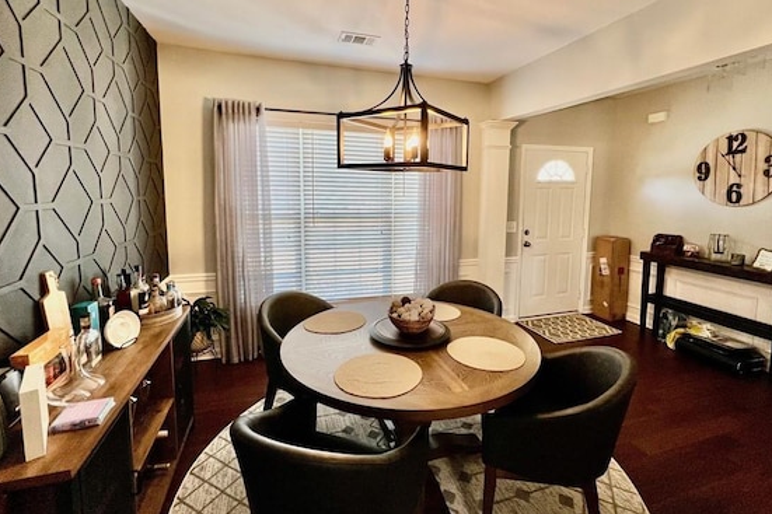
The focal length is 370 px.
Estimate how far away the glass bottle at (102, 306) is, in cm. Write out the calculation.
Edges: (93, 277), (104, 328)
Physical size ≈ 25.3 cm
Apparent size = √((104 - 93)² + (328 - 277)²) = 52 px
Depth = focal length × physical size / apparent size = 370 × 25.3 / 52 = 180.0 cm
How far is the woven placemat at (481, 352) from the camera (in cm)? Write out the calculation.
Edges: (446, 346), (525, 359)
Physical size ≈ 38.0 cm
Apparent size = √((525 - 446)² + (359 - 346)²) = 80 px
Depth = focal length × physical size / apparent size = 370 × 38.0 / 80 = 175.8 cm
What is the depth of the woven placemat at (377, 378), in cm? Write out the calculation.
Edges: (333, 376), (422, 375)
Physical size ≈ 37.4 cm
Apparent size = √((422 - 333)² + (376 - 375)²) = 89 px
Depth = focal length × physical size / apparent size = 370 × 37.4 / 89 = 155.5 cm
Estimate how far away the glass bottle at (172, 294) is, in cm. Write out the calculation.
Edges: (170, 281), (176, 307)
Physical size ≈ 16.4 cm
Apparent size = √((176 - 170)² + (307 - 281)²) = 27 px
Depth = focal length × physical size / apparent size = 370 × 16.4 / 27 = 224.7 cm
